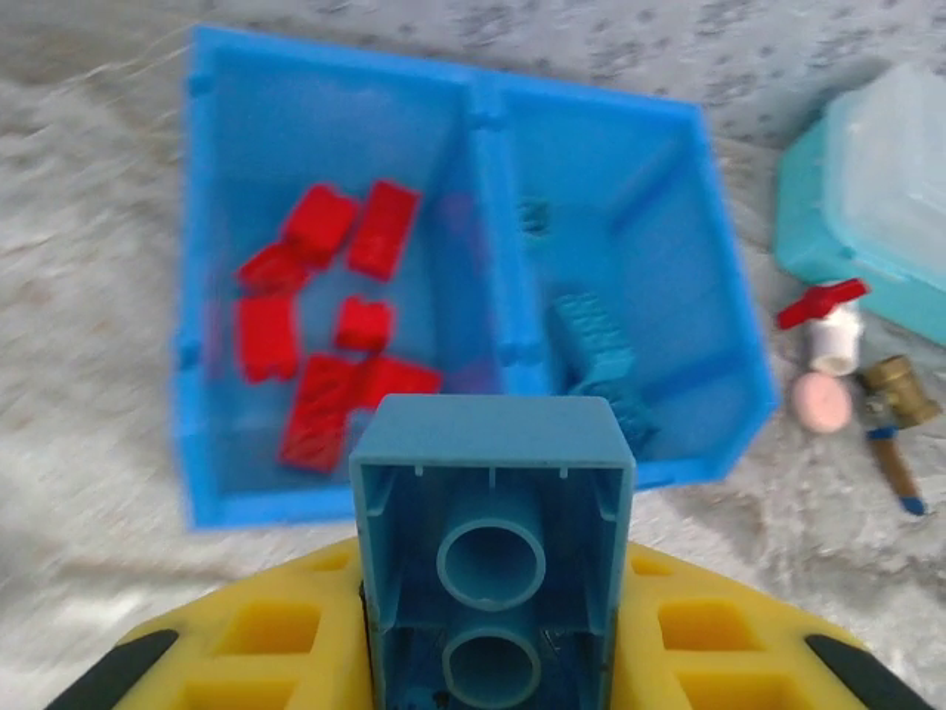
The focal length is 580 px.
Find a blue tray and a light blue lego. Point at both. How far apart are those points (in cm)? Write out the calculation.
Blue tray: at (287, 114), depth ≈ 32.7 cm
Light blue lego: at (494, 499), depth ≈ 7.2 cm
Gap across the image ≈ 19.0 cm
Depth gap = 32.7 − 7.2 = 25.5 cm
Straight-line distance = √(gap across the image² + depth gap²) = √(19.0² + 25.5²) = 31.8 cm
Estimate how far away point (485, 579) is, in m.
0.07
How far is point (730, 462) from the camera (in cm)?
35.3
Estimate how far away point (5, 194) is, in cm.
33.6
